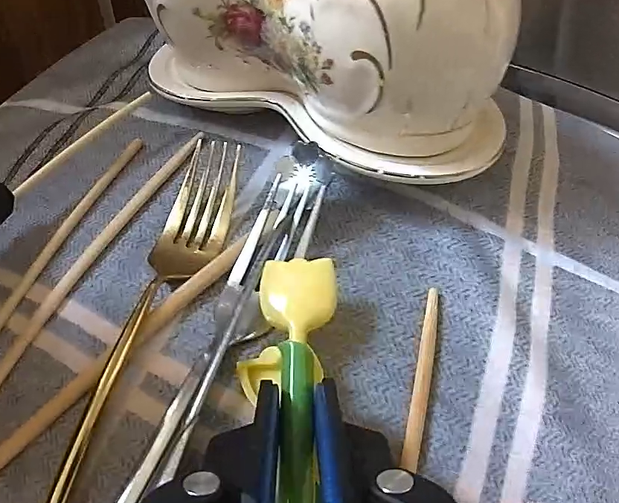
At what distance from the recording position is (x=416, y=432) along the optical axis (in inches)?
5.03

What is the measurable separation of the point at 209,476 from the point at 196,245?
10.8cm

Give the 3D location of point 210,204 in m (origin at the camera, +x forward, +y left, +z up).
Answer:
(0.186, 0.041, 0.019)

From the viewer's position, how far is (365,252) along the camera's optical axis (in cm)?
17.2

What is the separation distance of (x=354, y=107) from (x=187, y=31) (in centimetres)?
8.3

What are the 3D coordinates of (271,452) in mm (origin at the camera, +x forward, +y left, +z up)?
(90, 8, -42)

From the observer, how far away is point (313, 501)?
0.099m

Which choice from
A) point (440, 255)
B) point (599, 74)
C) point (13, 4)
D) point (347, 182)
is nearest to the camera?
point (440, 255)

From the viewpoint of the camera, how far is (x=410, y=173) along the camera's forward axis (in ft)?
0.544

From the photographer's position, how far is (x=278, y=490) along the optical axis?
0.101 metres

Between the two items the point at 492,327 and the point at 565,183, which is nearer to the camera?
the point at 492,327

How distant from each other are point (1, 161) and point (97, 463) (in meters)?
0.182

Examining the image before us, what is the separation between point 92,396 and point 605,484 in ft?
0.563

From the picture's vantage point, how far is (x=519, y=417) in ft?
0.426

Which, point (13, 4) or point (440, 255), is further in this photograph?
point (13, 4)

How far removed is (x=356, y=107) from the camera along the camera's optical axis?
0.157 m

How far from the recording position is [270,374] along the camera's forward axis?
0.438 feet
